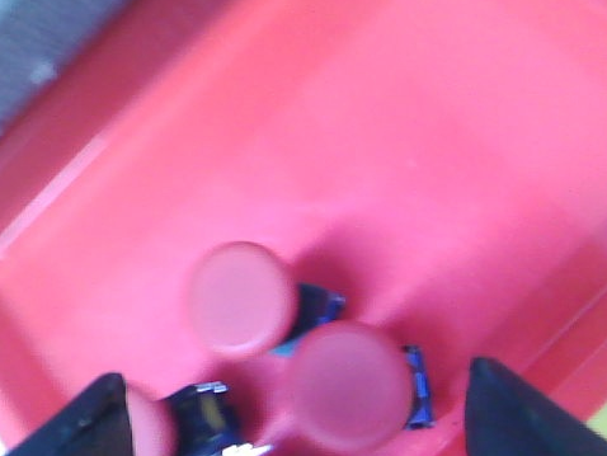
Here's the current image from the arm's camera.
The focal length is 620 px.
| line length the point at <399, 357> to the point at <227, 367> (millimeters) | 108 |
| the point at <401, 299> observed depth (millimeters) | 254 |
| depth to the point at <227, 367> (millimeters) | 264 |
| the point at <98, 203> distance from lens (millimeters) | 302 |
